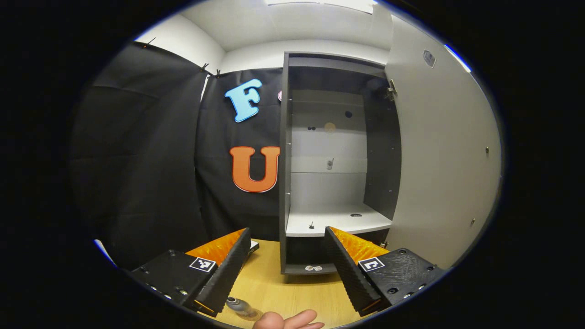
**Question:** Estimate depth: the spot at pixel x=324, y=193. (Unit: centimetres)
**Answer:** 60.3 centimetres.

**Question:** how far away is the spot at pixel x=168, y=206 from the spot at pixel x=257, y=185
(Unit: centimetres)
**Answer:** 58.1 centimetres.

**Question:** Estimate the distance from the camera to the spot at pixel x=296, y=97. (Unit: centimetres)
**Answer:** 60.7 centimetres.

